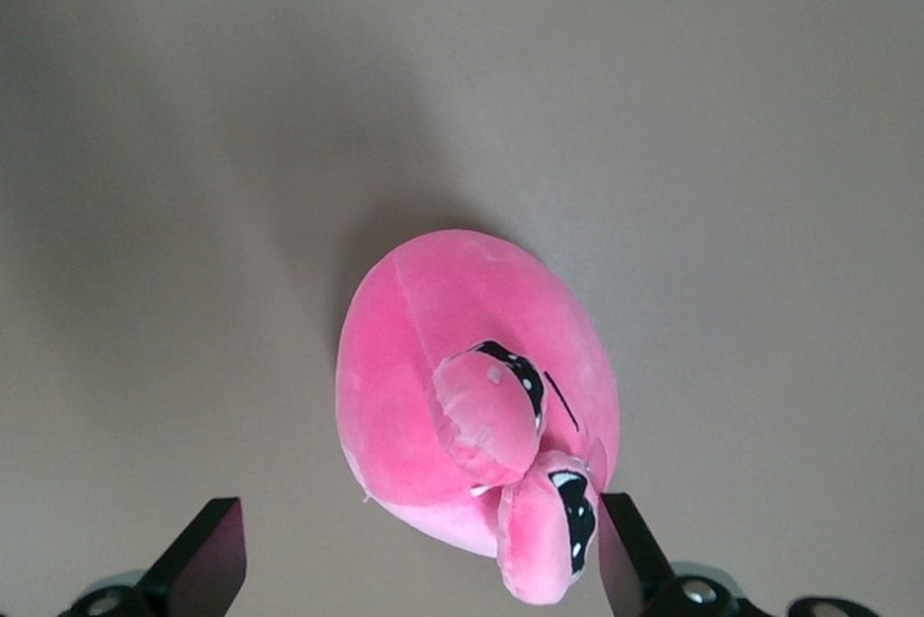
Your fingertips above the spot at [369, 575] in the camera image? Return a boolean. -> True
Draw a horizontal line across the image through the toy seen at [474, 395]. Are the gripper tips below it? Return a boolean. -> True
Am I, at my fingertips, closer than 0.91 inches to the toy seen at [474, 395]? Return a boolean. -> False
